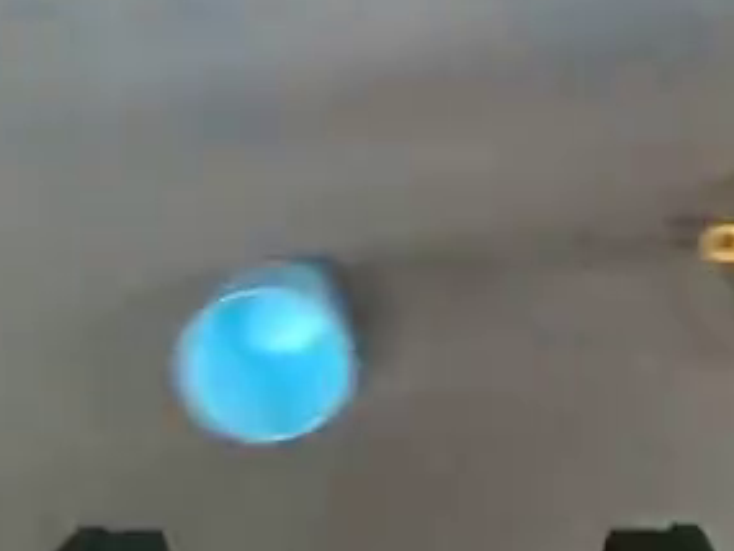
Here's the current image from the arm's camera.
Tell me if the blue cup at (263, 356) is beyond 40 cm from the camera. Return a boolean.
true

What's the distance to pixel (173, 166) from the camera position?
52.2 cm

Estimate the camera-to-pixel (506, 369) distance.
55.6 cm

